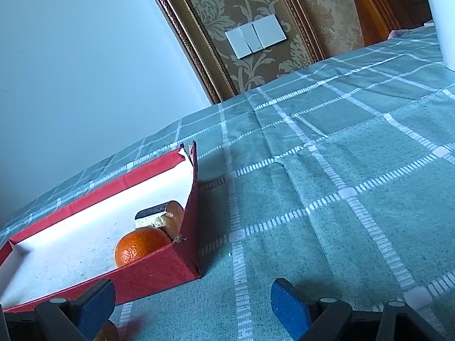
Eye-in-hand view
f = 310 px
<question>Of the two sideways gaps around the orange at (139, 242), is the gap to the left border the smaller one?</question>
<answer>yes</answer>
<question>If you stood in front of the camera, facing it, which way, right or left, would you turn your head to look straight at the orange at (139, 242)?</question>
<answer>right</answer>
